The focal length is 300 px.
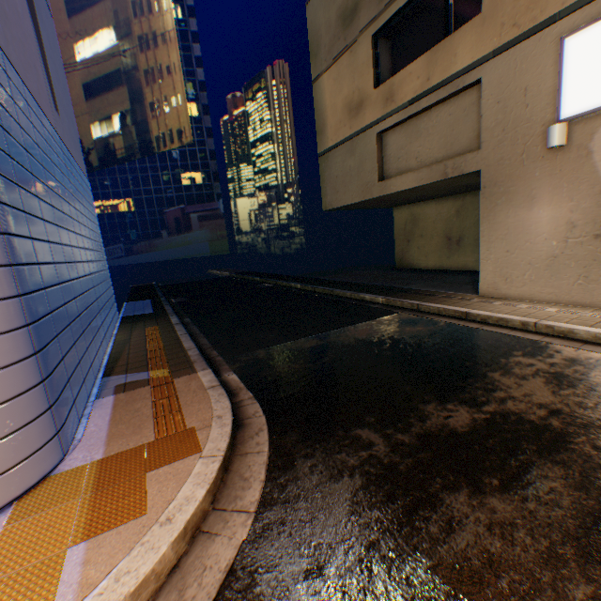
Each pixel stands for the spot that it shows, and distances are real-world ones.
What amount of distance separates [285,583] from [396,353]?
13.2 feet

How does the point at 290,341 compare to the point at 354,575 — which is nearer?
the point at 354,575

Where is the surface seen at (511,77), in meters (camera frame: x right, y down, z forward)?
(4.73, -5.00, 6.74)

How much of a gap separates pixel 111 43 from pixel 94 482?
114 ft

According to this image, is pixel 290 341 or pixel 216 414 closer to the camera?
pixel 216 414

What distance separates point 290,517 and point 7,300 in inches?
118

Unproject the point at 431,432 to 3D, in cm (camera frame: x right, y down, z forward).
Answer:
(140, 141, 322)

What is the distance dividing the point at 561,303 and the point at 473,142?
15.1ft

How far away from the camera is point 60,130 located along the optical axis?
635cm

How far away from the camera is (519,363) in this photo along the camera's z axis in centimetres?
455

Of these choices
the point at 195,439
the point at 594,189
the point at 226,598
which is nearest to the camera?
the point at 226,598

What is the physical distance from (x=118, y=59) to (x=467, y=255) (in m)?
31.1

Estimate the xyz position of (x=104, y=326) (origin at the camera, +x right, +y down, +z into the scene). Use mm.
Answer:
(-4495, 593, 6898)

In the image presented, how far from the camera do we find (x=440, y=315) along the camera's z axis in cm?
741

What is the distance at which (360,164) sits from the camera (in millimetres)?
11516

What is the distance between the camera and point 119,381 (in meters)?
4.89

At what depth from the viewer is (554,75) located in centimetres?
609

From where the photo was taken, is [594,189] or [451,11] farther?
[451,11]

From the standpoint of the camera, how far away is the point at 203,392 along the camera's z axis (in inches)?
165

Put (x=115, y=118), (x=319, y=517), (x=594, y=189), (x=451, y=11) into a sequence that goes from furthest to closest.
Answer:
(x=115, y=118), (x=451, y=11), (x=594, y=189), (x=319, y=517)

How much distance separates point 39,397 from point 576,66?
9663 mm

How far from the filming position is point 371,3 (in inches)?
384

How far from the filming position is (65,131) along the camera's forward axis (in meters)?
6.92
